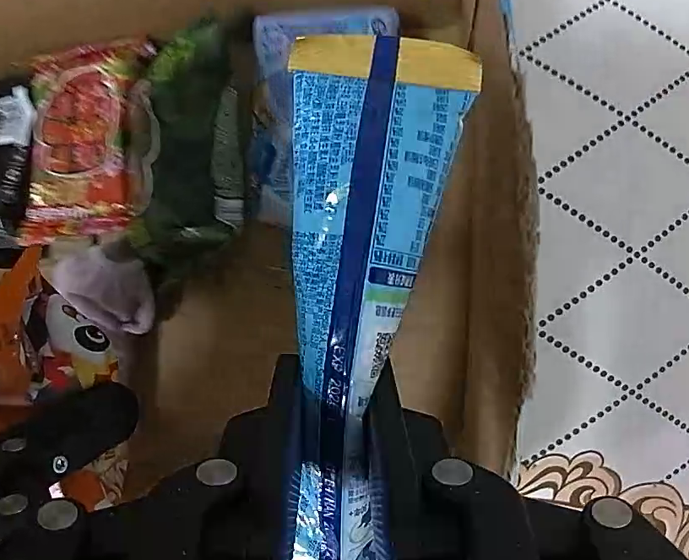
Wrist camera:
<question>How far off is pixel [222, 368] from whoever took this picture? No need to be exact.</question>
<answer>26 centimetres</answer>
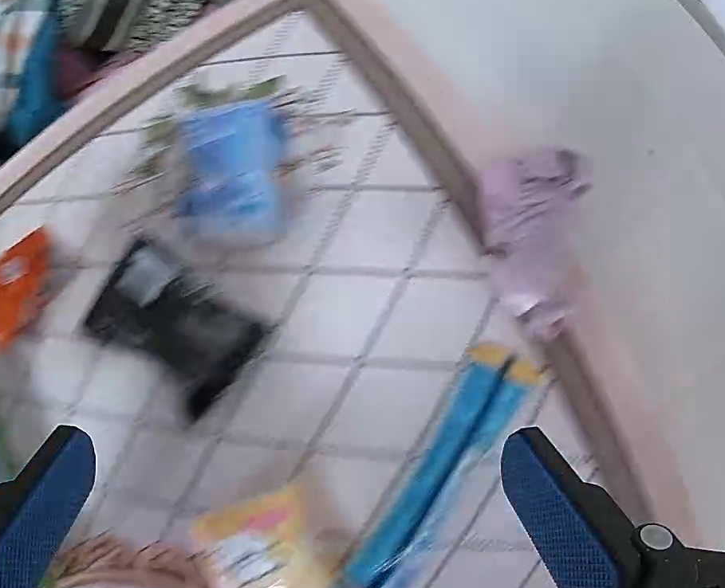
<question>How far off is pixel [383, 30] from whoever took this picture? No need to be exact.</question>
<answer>34 centimetres</answer>
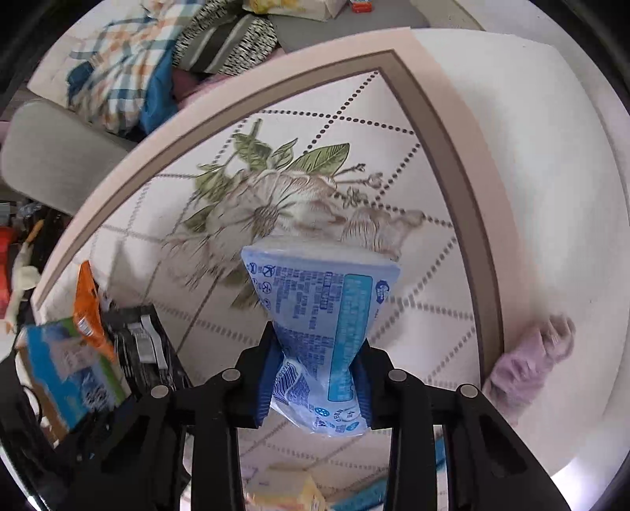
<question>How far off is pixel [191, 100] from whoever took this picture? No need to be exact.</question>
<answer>53 centimetres</answer>
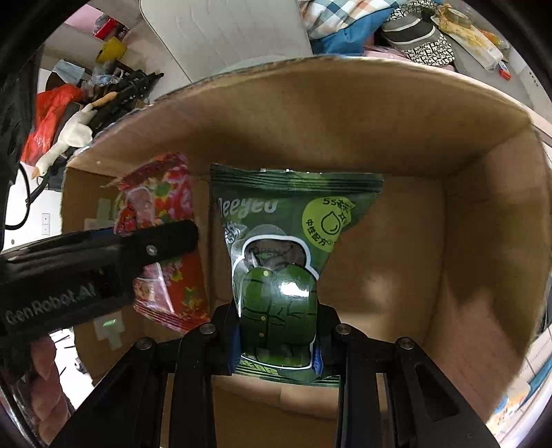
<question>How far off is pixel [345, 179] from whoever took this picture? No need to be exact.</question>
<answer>8 centimetres</answer>
